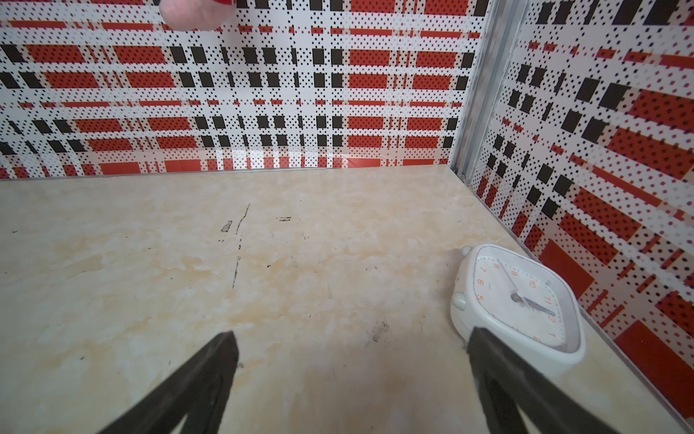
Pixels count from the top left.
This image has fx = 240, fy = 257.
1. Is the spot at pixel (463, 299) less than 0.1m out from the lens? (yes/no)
No
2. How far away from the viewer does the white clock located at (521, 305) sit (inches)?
7.6in
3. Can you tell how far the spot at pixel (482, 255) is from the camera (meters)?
0.227m
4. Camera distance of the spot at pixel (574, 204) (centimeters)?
29.8cm
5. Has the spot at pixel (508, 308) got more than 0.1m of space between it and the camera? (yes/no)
Yes
